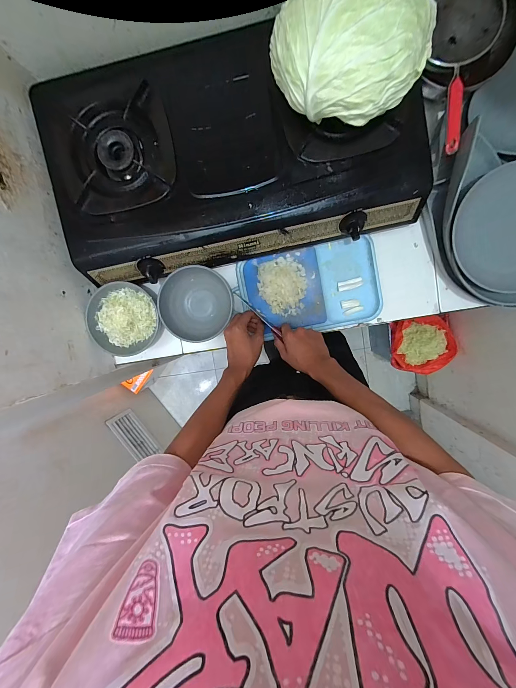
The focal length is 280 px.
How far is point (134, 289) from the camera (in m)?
0.616
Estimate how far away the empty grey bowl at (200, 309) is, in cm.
64.3
